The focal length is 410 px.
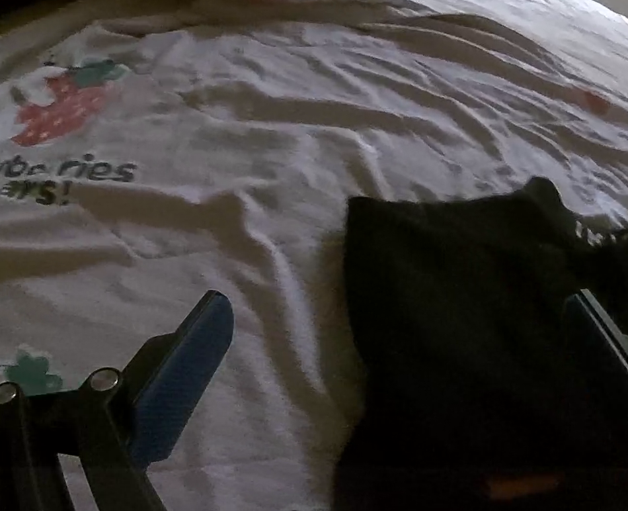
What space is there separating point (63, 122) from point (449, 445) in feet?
1.079

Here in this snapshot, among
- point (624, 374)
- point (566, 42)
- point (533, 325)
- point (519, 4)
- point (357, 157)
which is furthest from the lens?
point (519, 4)

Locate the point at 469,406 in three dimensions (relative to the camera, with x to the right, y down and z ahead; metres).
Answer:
(0.069, 0.074, 0.175)

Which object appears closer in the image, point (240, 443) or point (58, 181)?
point (240, 443)

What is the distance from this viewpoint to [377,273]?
0.725 feet

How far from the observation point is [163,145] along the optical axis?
10.30 inches

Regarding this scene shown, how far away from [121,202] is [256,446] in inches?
6.16

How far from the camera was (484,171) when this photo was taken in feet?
0.998

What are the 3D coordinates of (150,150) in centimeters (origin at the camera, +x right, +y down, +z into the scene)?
(-11.4, -6.6, 25.7)

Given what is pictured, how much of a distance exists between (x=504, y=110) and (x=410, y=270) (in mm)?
256

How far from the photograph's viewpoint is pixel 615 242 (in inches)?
10.59

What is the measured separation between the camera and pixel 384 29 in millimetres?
403

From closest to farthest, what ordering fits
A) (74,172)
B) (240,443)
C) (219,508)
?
(219,508), (240,443), (74,172)

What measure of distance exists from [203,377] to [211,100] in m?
0.251

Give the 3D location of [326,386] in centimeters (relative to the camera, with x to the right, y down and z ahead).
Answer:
(0.4, 6.5, 19.7)

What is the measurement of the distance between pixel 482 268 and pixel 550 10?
940mm

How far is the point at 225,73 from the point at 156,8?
0.495 feet

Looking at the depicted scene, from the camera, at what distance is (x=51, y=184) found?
225 millimetres

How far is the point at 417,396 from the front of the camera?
0.177 m

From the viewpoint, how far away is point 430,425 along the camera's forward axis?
0.547ft

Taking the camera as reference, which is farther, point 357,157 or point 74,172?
point 357,157

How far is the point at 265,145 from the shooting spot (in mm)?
274

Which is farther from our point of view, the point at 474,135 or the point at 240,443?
the point at 474,135
